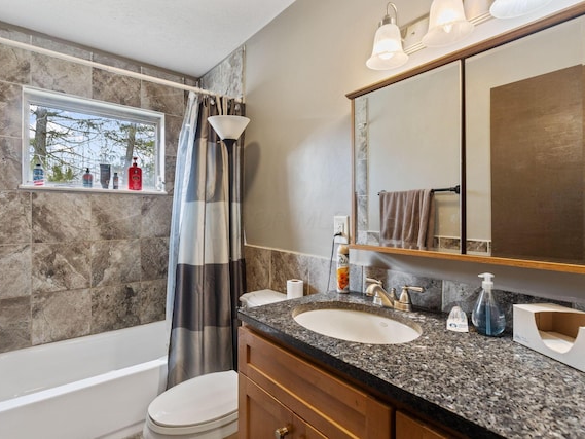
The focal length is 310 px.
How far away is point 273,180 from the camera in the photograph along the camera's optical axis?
1.92 meters

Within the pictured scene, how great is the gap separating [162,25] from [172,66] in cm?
59

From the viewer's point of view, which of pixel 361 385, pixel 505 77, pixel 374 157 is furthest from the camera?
pixel 374 157

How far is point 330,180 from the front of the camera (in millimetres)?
1539

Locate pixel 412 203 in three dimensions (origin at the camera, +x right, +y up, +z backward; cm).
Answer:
(45, 6, -118)

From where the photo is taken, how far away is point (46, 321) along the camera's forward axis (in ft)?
6.63

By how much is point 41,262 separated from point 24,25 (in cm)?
156

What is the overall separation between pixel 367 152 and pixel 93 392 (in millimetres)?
1741

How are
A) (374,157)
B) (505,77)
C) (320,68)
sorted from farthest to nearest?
(320,68) > (374,157) > (505,77)

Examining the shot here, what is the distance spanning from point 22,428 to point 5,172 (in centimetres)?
147

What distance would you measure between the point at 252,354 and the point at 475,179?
0.93 m

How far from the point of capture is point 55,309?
2.05m

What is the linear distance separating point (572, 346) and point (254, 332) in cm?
82

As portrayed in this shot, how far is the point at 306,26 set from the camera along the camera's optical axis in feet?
5.56

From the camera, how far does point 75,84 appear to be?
212cm

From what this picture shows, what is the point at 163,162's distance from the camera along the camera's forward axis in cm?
253

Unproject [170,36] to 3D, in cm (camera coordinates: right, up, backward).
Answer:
(-84, 125, -208)

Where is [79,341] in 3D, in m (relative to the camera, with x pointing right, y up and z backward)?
(-1.49, -0.86, -2.10)

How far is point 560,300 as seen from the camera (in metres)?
0.86

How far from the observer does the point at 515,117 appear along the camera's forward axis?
0.92 m

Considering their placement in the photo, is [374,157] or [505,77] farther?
[374,157]

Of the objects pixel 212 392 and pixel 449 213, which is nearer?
pixel 449 213
